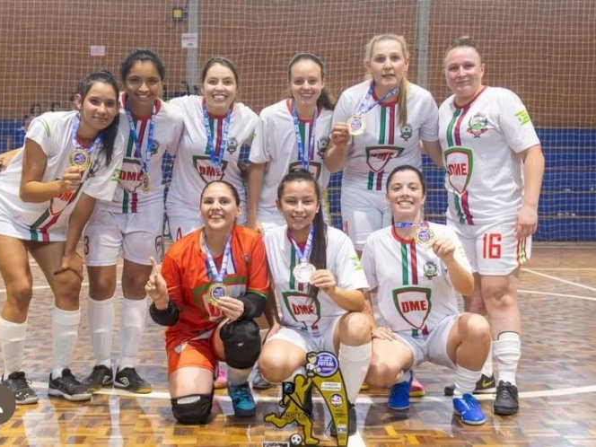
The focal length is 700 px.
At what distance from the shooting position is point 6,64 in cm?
1237

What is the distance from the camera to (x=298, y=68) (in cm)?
356

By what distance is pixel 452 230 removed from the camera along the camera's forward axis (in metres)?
3.43

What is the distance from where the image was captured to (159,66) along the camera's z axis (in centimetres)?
349

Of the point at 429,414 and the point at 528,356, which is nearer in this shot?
the point at 429,414

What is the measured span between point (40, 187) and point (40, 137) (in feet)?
0.77

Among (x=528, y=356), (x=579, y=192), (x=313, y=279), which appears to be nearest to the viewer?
(x=313, y=279)

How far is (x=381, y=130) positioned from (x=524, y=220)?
86cm

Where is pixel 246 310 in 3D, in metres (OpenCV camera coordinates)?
(-0.23, 0.38, 3.07)

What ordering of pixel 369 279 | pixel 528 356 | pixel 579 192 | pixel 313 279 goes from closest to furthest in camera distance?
1. pixel 313 279
2. pixel 369 279
3. pixel 528 356
4. pixel 579 192

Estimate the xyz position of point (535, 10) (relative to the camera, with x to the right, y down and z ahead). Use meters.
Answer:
(4.12, -3.70, 12.16)

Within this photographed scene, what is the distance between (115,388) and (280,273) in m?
1.09

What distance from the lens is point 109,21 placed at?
1231 cm

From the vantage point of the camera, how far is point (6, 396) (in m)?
2.54

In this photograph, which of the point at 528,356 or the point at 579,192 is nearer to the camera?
the point at 528,356

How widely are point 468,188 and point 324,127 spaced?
2.71ft

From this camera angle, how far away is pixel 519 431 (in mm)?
2958

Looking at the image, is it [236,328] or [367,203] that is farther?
[367,203]

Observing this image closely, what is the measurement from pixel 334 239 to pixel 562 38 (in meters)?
10.7

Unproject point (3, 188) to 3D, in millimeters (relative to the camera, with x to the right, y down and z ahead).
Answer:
(-1410, -165, 3309)

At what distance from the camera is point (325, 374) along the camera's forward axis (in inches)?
98.7

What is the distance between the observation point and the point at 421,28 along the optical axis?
456 inches

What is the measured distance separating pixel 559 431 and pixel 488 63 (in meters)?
10.3
